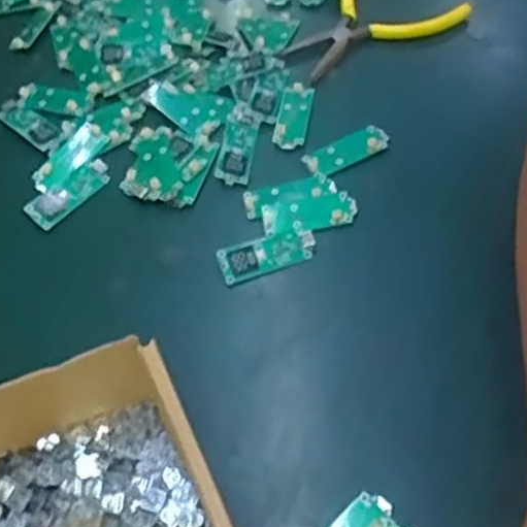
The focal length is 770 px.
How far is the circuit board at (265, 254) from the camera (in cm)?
41.3
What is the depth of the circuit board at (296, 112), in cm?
47.6
